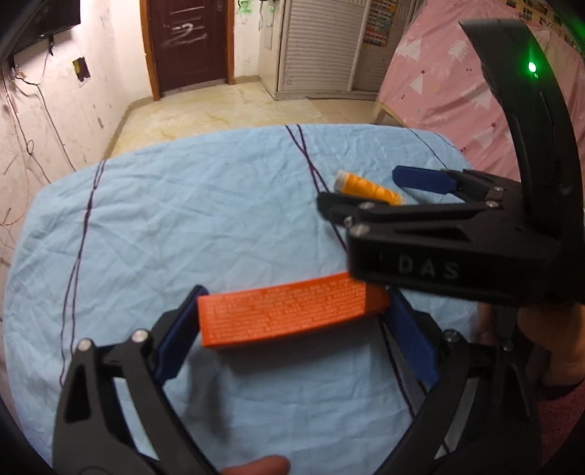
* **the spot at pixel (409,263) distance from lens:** 0.07 metres
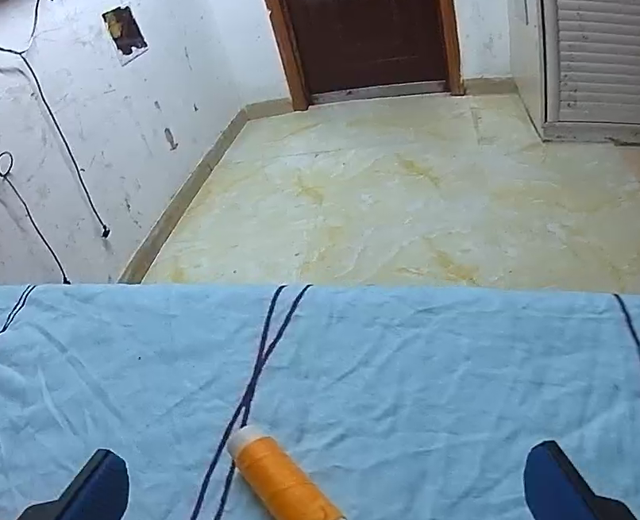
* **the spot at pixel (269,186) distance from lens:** 1.97 metres
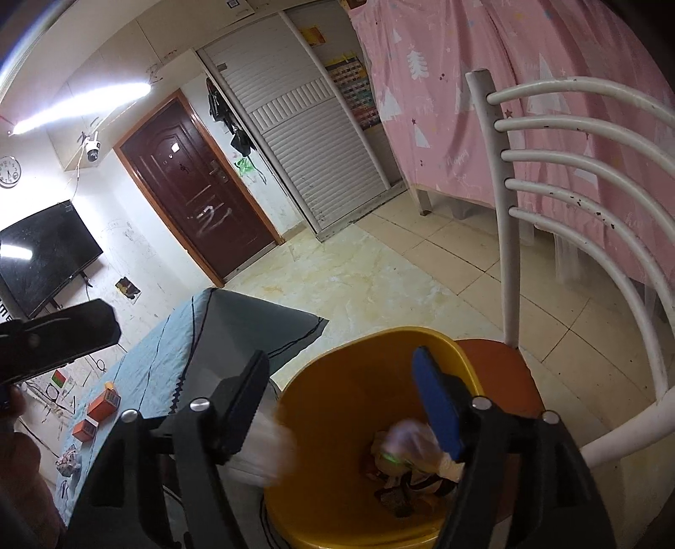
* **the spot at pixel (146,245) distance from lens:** 2.10 metres
